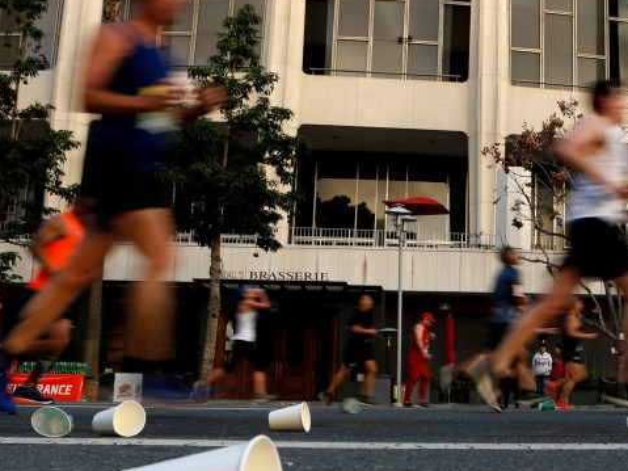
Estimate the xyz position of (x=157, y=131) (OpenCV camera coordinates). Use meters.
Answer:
(-0.68, -0.46, 4.32)

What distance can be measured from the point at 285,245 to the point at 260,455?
2730 cm

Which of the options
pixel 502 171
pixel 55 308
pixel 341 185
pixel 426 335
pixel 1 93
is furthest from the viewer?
pixel 341 185

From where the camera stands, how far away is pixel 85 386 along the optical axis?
73.2ft

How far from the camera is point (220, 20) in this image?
33.3m

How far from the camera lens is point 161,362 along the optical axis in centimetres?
488

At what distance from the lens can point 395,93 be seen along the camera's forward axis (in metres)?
31.5

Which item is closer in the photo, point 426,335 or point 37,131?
point 426,335

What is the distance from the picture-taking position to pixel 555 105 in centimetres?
3128

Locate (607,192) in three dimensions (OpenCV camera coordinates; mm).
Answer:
(1705, -249, 5426)

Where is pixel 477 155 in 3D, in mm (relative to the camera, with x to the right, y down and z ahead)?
(5310, -2592, 30668)

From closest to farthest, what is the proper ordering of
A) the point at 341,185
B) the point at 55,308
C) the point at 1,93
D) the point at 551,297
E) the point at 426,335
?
1. the point at 55,308
2. the point at 551,297
3. the point at 426,335
4. the point at 1,93
5. the point at 341,185

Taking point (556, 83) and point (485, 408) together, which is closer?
point (485, 408)

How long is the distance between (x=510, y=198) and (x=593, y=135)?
24.5 metres

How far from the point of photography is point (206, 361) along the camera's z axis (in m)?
23.6

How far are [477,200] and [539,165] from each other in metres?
2.28

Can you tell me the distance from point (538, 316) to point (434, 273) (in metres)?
24.2

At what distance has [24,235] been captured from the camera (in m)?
25.6

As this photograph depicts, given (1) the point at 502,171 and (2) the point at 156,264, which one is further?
(1) the point at 502,171

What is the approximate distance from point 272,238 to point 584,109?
1353cm

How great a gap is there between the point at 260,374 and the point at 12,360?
9696 mm

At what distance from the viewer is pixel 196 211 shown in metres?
23.3

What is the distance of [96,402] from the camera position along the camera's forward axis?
2199 centimetres
